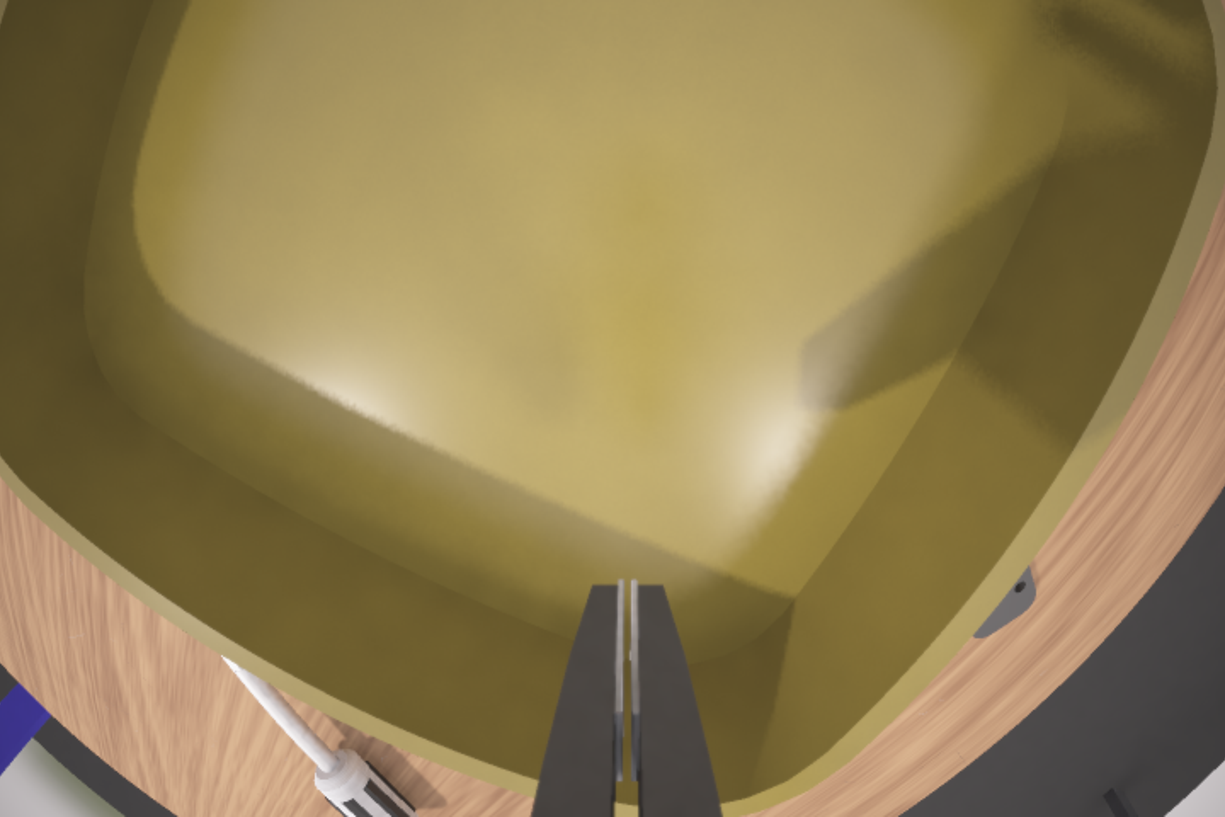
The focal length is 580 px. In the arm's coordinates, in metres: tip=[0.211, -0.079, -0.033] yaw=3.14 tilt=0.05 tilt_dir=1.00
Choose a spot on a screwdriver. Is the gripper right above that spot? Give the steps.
Screwdriver: pixel (336, 768)
Where the gripper would land: (633, 483)
Gap right in the picture ≈ -0.102 m
Gap up in the picture ≈ -0.112 m
Picture right, in the arm's axes = (cos(yaw), sin(yaw)) = (cos(3.14), sin(3.14)) = (-1.000, 0.002)
Picture up, in the arm's axes = (-sin(yaw), cos(yaw)) = (-0.002, -1.000)
Move = gap right × picture right + gap up × picture up = -0.102 × (-1.000, 0.002) + (-0.112) × (-0.002, -1.000) = (0.102, 0.112) m
New position = tip + move = (0.211, -0.079) + (0.102, 0.112) = (0.313, 0.033) m
Length of the move = √(0.102² + 0.112²) = 0.151 m
Lined up (within 0.02 m)? 0.151 ≥ 0.02, so no
